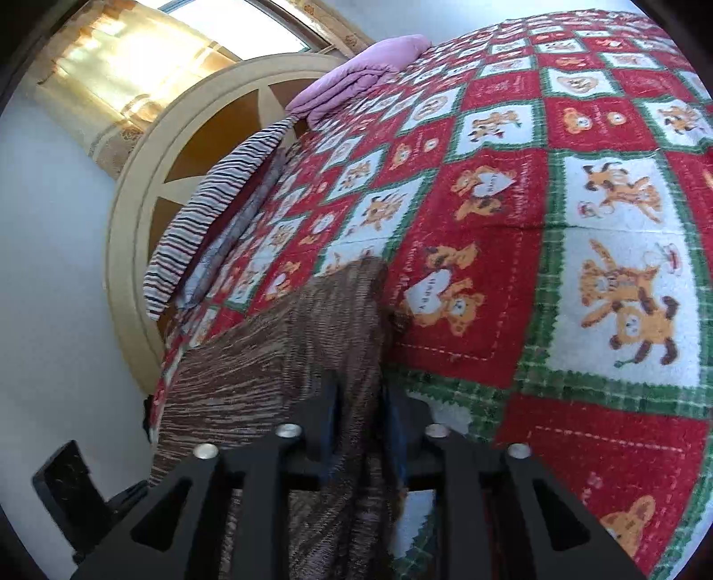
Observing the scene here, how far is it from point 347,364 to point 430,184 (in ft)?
0.510

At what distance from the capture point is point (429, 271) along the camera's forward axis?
0.146 metres

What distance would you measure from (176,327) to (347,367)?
760mm

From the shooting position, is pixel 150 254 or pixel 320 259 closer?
pixel 320 259

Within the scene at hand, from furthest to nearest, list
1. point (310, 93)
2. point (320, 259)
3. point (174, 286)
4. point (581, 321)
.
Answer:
point (310, 93)
point (174, 286)
point (320, 259)
point (581, 321)

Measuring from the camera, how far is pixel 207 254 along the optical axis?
1.729 ft

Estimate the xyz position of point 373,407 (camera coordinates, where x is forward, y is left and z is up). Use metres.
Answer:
(0.096, -0.005, -0.037)

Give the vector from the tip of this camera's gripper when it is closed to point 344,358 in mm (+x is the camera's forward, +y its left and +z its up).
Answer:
(-23, 7, 17)

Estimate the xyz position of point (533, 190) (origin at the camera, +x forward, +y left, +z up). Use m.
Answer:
(0.124, -0.100, 0.067)

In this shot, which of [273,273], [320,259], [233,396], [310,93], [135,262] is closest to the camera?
[233,396]

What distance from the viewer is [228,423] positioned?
13.5cm

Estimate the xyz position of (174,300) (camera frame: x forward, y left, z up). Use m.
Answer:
(0.491, 0.394, 0.015)

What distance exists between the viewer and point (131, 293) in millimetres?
706

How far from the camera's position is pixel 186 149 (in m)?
0.730

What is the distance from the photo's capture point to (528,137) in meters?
0.145

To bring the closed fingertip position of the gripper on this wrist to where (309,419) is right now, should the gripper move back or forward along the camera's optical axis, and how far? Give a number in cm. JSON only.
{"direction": "back", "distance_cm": 4.9}

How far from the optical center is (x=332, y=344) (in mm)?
112

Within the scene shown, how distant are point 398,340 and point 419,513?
0.083 meters

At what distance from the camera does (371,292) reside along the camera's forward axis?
0.390 feet

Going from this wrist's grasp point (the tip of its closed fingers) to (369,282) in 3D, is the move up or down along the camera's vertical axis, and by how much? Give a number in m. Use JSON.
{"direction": "up", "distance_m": 0.048}

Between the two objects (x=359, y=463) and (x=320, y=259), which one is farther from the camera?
(x=320, y=259)

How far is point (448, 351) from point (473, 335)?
13 millimetres

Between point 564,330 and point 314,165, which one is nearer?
point 564,330

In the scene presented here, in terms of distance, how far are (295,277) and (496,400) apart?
21.5cm

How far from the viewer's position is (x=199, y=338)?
37.6 cm

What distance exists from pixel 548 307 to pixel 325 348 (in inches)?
3.74

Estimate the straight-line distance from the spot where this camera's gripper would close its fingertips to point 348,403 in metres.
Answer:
0.033
